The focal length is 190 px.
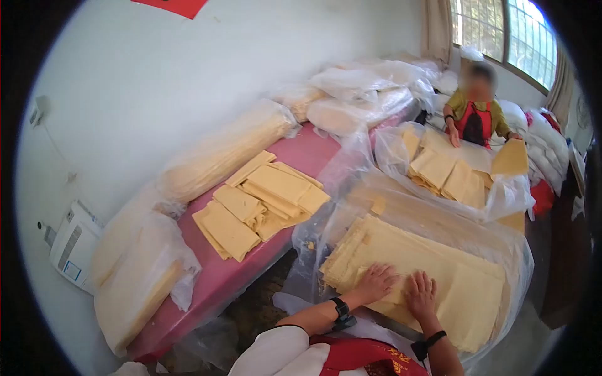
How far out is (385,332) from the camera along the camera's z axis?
1.322ft

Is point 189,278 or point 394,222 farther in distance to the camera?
point 394,222

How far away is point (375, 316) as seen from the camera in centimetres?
52.0

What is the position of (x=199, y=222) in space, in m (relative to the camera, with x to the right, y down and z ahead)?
(-0.436, 0.127, 0.686)

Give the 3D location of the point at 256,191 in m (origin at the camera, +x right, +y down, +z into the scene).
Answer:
(-0.195, 0.000, 0.720)

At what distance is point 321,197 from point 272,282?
2.551 feet

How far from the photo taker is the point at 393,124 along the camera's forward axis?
103.7 cm

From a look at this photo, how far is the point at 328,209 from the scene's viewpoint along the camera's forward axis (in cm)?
77.3

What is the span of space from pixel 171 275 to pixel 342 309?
1.846 ft

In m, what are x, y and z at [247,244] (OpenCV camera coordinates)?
(-0.201, 0.178, 0.606)

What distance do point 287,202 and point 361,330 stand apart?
18.99 inches

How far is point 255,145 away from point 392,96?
2.761 ft

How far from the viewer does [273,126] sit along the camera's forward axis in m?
0.929

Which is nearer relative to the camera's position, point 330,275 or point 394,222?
point 330,275

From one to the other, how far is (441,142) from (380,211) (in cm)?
65.8

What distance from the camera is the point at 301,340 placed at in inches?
12.09

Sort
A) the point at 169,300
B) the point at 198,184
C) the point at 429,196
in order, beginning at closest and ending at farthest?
the point at 169,300 → the point at 429,196 → the point at 198,184

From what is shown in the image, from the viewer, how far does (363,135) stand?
761 millimetres

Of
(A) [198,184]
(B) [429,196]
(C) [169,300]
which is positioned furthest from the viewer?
(A) [198,184]

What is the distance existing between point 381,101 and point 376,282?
906 millimetres

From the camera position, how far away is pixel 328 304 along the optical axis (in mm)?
440

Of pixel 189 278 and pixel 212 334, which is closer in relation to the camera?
pixel 189 278

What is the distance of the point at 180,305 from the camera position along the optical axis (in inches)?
19.00
